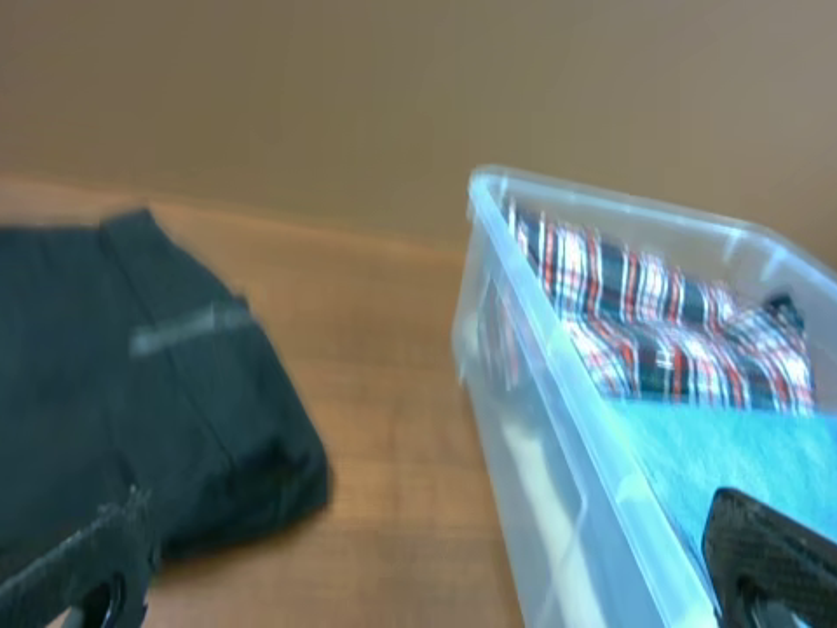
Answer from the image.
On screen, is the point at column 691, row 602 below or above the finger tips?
Below.

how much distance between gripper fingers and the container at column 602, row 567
12.2 cm.

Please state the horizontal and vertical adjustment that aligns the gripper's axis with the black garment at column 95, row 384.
Left 17.0 cm, down 8.3 cm.

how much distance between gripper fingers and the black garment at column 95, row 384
25.2 cm.

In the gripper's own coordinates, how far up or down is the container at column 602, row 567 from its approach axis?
Down 8.7 cm.

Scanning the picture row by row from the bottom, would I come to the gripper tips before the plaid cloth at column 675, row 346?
Yes.

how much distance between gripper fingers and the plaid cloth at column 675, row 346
30.4 cm.

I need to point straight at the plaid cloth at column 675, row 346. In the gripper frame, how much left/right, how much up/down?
Right 15.2 cm, down 10.3 cm.

